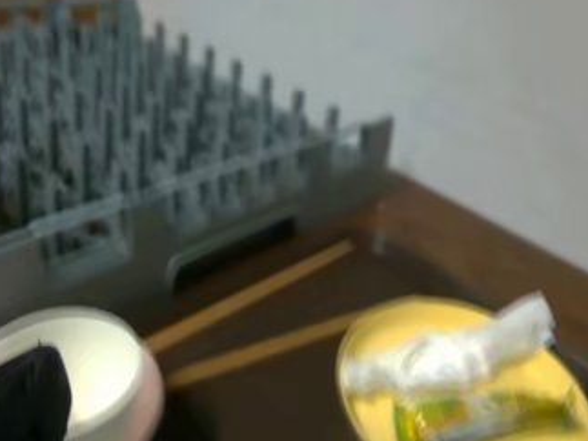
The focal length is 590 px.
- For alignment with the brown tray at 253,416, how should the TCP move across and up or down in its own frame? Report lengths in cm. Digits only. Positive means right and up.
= -6.5, -22.8
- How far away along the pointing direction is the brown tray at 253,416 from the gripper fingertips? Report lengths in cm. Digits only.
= 21.6
